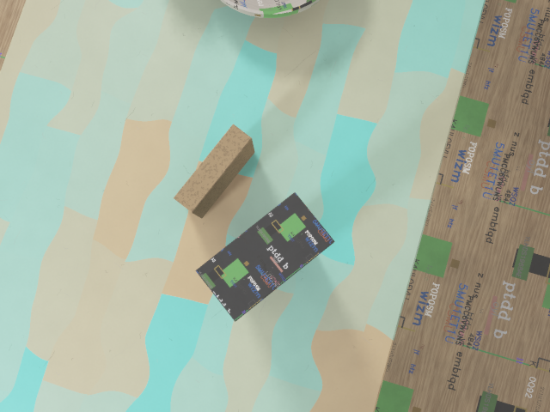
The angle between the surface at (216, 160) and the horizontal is 0 degrees.
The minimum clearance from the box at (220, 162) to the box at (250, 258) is 6 cm.
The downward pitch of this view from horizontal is 84 degrees.
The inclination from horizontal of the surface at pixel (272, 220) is 0 degrees.
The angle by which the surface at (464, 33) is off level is 0 degrees.
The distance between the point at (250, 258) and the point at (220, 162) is 19 cm.
